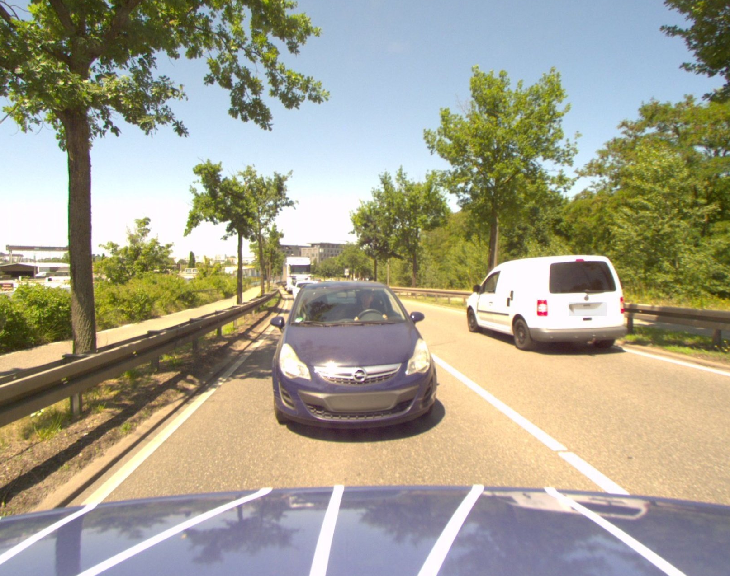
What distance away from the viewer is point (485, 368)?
23.9ft

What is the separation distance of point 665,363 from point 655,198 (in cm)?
1482

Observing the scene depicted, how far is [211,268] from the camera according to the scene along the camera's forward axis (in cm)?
4351

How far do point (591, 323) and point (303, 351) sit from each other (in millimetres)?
4475

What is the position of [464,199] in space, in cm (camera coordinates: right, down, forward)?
(417, -383, 1791)

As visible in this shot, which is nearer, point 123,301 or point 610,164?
point 123,301

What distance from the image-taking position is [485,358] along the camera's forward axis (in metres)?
8.10

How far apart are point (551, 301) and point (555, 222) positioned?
134ft

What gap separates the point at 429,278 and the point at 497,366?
39.0m

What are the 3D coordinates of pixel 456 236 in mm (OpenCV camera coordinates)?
(10303, -5941, 48073)

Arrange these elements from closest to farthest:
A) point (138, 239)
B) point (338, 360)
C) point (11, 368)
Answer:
1. point (338, 360)
2. point (11, 368)
3. point (138, 239)

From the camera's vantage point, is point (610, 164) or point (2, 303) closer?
point (2, 303)

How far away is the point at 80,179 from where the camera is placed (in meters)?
4.98

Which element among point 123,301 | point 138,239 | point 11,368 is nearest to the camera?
point 11,368

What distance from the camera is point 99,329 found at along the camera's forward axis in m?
11.1

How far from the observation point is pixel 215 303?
2485 cm

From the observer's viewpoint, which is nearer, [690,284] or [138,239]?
[690,284]

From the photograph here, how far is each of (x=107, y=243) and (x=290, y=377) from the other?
2173 centimetres

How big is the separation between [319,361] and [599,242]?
128ft

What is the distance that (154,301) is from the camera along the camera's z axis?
16.1m

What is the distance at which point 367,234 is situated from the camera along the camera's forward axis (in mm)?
40013

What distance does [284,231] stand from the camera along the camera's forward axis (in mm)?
39631

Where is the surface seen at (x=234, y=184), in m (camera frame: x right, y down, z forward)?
(-5.32, -4.19, 16.29)
